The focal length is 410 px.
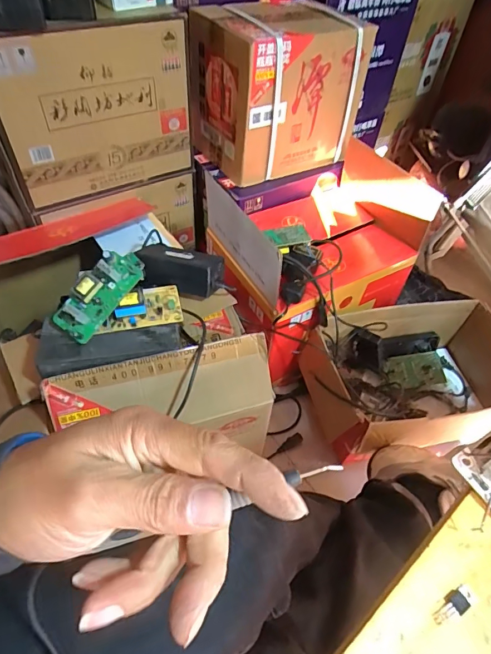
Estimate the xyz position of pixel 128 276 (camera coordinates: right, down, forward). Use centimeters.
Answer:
(-16.4, -7.1, 58.1)

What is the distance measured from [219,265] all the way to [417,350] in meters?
0.563

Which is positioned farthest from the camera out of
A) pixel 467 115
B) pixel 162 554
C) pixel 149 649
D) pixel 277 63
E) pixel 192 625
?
pixel 467 115

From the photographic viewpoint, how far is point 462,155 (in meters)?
1.212

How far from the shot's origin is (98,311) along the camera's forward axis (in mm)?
579

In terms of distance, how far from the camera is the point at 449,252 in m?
1.233

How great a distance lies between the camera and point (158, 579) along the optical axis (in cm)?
19.5

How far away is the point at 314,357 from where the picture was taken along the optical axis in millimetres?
801

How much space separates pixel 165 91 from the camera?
2.767ft

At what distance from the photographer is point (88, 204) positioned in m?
0.918

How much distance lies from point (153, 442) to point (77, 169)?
2.622ft

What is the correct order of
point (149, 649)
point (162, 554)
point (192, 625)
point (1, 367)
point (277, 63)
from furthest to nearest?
point (277, 63) > point (1, 367) > point (149, 649) > point (162, 554) > point (192, 625)

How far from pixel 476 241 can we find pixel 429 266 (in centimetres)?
14.9

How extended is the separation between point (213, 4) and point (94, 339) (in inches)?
28.78

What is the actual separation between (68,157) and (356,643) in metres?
0.882

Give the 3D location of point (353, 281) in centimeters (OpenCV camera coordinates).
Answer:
(21.9, -9.4, 83.3)

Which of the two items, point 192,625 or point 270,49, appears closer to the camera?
point 192,625

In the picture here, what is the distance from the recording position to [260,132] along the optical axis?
85.4cm

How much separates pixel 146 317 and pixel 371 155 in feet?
2.180

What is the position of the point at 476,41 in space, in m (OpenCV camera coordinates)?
(0.730, -0.903, 1.275)

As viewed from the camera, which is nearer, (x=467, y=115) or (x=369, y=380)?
(x=369, y=380)

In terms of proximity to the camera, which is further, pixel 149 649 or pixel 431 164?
pixel 431 164

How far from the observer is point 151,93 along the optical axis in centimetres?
82.9
